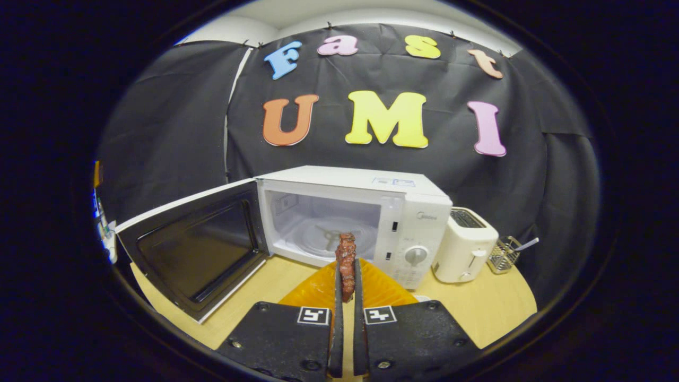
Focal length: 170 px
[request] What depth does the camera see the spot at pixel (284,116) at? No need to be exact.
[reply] 73 cm
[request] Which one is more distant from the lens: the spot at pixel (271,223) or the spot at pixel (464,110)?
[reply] the spot at pixel (464,110)
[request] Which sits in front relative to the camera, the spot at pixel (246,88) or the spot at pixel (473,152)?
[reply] the spot at pixel (473,152)
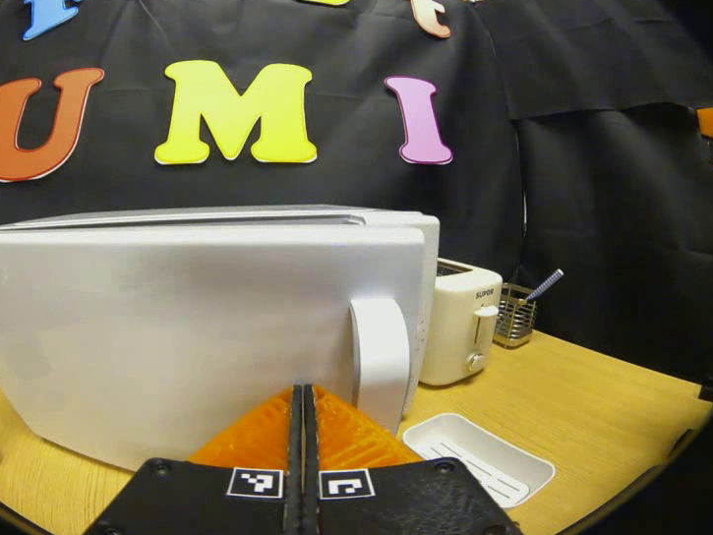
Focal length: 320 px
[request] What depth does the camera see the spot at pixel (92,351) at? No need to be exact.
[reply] 12 cm
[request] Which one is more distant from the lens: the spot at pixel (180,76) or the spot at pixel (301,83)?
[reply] the spot at pixel (301,83)
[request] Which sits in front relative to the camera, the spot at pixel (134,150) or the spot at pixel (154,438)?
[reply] the spot at pixel (154,438)
